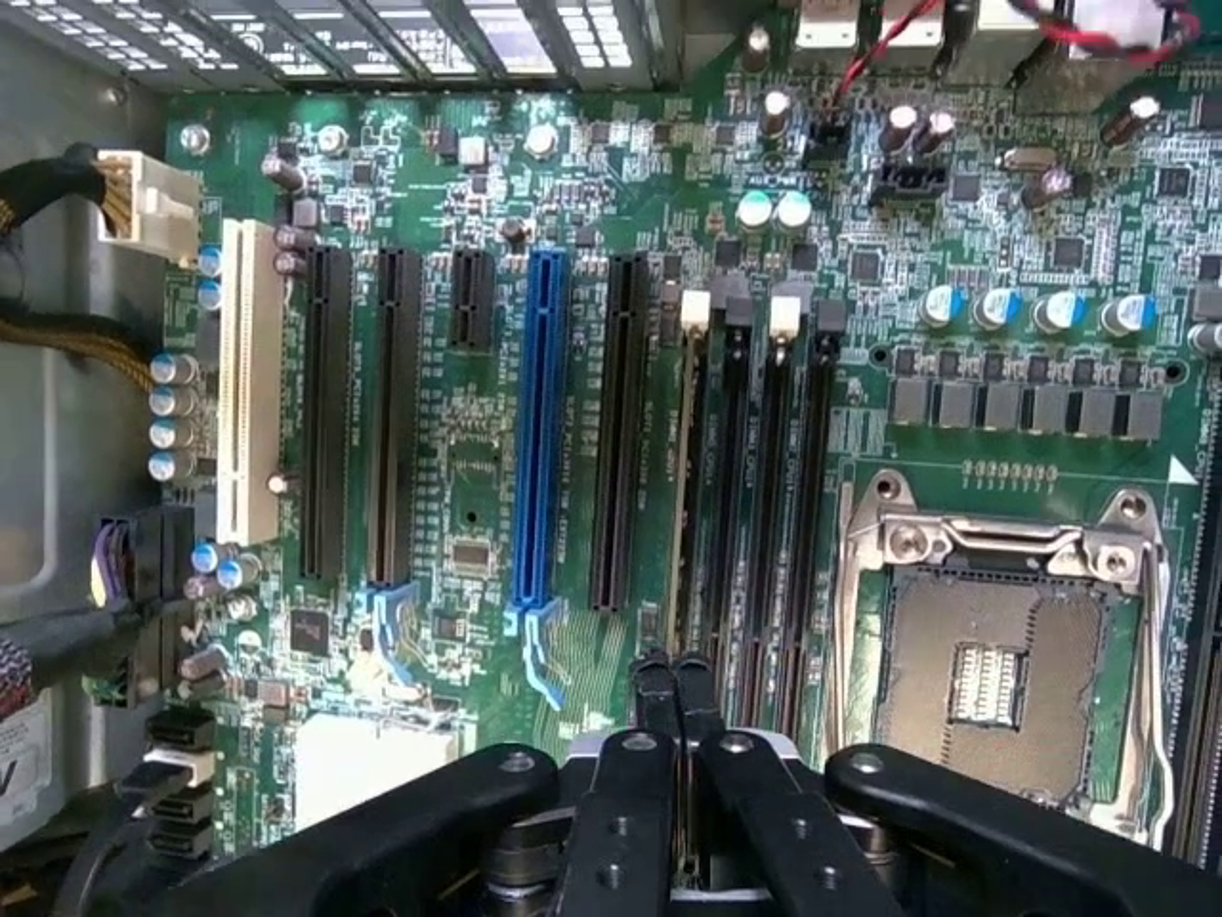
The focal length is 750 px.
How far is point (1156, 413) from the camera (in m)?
0.169
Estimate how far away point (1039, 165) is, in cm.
17.4
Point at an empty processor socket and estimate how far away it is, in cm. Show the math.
Pixel: (991, 650)
Opposite edges: (887, 669), (1086, 694)
Span in pixels = √((1086 − 887)² + (694 − 669)²) = 201 px
Actual span ≈ 4.7 cm
Depth = focal length × actual span / span in pixels = 750 × 4.7 / 201 = 17.5 cm
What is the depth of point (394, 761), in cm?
20.7
